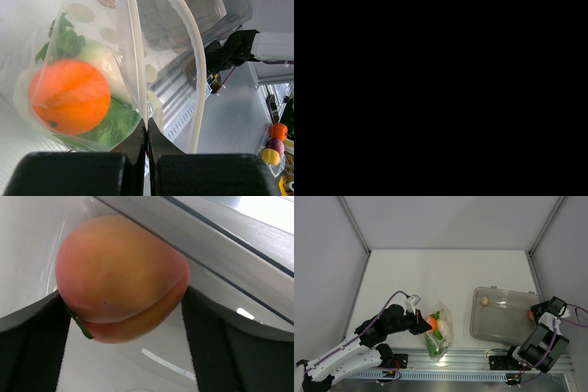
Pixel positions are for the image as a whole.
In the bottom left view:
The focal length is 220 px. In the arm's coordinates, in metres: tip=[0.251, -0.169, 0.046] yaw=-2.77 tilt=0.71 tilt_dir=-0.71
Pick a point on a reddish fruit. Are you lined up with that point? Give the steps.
Reddish fruit: pixel (119, 279)
Where the gripper would land if lowered straight down: (125, 299)
Error right in the image ≈ 0.011 m (measured in the arm's xy plane; from this camera angle, the point appears left of the landing spot)
Error up in the image ≈ 0.025 m
Image right, in the arm's axes = (cos(yaw), sin(yaw)) = (cos(-2.77), sin(-2.77)) = (-0.932, -0.363)
Image up, in the arm's axes = (-sin(yaw), cos(yaw)) = (0.363, -0.932)
Move = error right × image right + error up × image up = 0.011 × (-0.932, -0.363) + 0.025 × (0.363, -0.932) = (-0.001, -0.027) m
Goal = tip + move = (0.251, -0.169) + (-0.001, -0.027) = (0.250, -0.196) m
Length of the move = √((-0.001)² + (-0.027)²) = 0.027 m
Lined up (within 0.02 m)? 0.027 ≥ 0.02, so no
